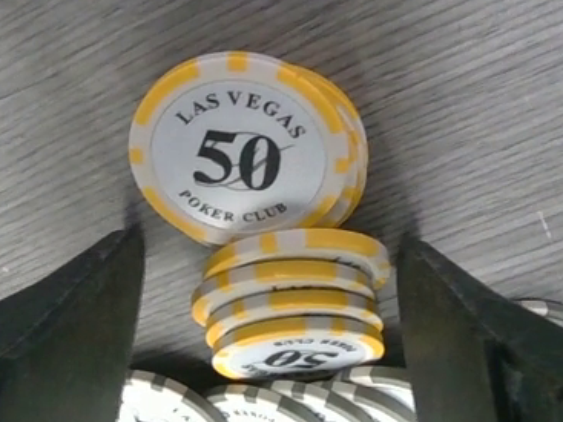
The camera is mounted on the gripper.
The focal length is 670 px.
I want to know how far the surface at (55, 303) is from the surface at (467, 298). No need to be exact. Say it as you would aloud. Sixty-three millimetres.
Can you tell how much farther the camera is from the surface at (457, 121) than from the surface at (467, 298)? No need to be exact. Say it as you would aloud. Twenty-eight millimetres.
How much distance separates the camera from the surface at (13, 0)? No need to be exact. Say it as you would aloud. One hundred twenty-one millimetres.
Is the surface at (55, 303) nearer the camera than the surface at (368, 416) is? Yes.
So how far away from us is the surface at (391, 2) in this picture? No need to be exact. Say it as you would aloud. One hundred eighteen millimetres.
